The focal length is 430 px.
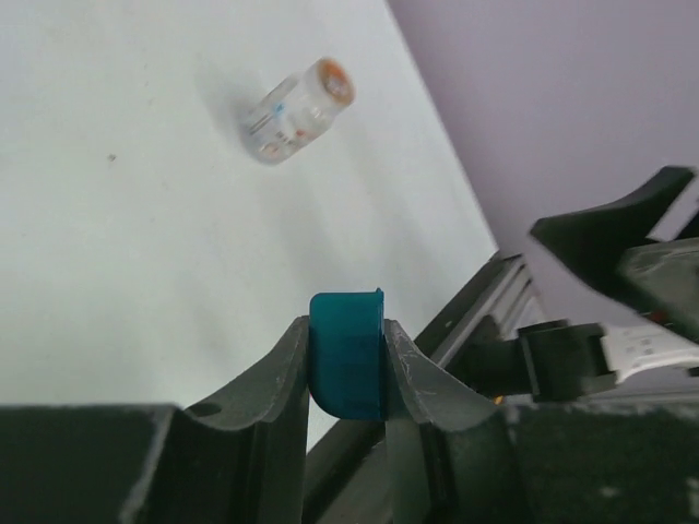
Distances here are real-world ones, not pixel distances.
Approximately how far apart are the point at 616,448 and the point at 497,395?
49.3cm

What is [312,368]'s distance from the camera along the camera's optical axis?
13.5cm

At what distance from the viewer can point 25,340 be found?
21.5cm

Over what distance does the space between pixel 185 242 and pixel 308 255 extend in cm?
11.4

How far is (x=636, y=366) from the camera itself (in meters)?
0.447

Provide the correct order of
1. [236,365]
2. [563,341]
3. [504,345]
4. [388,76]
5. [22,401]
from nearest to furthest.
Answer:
[22,401]
[236,365]
[563,341]
[504,345]
[388,76]

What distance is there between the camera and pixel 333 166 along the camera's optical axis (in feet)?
1.456

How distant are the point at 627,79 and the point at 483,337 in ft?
1.371

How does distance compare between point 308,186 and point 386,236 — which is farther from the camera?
point 386,236

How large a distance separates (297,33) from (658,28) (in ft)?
1.567

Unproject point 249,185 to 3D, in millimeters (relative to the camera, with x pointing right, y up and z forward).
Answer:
(-86, 67, 355)

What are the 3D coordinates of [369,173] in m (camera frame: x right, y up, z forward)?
(0.019, 0.106, 0.489)

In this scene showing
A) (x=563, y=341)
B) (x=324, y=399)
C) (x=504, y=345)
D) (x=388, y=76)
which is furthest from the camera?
(x=388, y=76)

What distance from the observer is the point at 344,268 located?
0.412 meters

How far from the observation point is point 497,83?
26.66 inches

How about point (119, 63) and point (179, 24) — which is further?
point (179, 24)

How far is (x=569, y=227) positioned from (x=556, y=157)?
0.451 metres

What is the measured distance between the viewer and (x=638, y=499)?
0.038 metres

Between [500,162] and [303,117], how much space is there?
0.489 meters

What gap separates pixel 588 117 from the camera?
2.074 ft

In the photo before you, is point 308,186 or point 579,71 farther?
point 579,71

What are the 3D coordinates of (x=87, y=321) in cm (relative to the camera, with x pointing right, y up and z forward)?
(-15.0, -3.2, 23.9)

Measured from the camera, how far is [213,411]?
83 millimetres
